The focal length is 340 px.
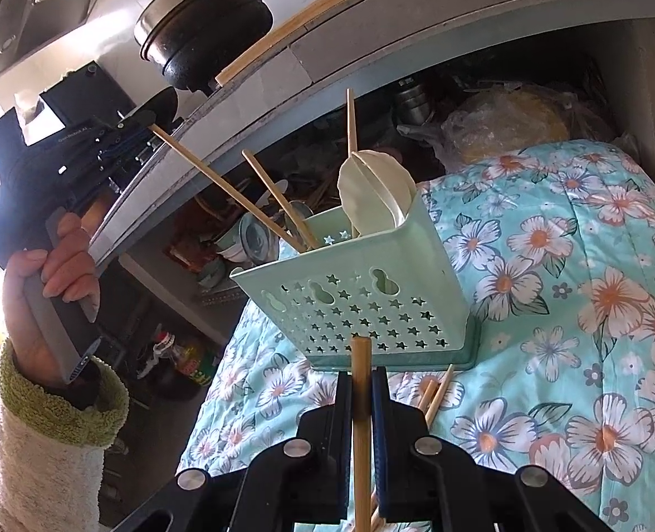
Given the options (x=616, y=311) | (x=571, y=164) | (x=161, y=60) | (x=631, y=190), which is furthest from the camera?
(x=161, y=60)

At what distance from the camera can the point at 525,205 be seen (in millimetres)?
329

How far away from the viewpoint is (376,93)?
31.65 inches

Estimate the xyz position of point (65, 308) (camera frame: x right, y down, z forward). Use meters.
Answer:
(-0.183, 0.024, 0.185)

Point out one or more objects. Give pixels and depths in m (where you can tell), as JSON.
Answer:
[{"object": "pale spoon", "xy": [374, 192]}, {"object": "mint-green perforated utensil basket", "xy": [363, 298], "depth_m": 0.256}, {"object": "floral quilt", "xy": [614, 309], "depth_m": 0.191}]

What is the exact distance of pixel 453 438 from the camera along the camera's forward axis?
221 mm

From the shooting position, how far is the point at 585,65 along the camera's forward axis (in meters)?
0.460

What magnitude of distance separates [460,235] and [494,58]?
58.1 centimetres

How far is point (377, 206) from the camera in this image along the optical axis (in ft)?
0.855

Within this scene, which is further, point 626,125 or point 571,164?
point 626,125

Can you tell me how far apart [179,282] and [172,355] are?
301 millimetres

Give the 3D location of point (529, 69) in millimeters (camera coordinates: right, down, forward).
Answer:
(410, -431, 544)

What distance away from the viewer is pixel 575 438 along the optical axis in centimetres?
15.9

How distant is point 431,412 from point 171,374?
132.0 centimetres

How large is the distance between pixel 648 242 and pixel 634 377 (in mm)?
137

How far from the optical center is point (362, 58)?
12.61 inches

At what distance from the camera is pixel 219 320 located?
4.136ft

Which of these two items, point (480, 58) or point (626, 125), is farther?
point (480, 58)
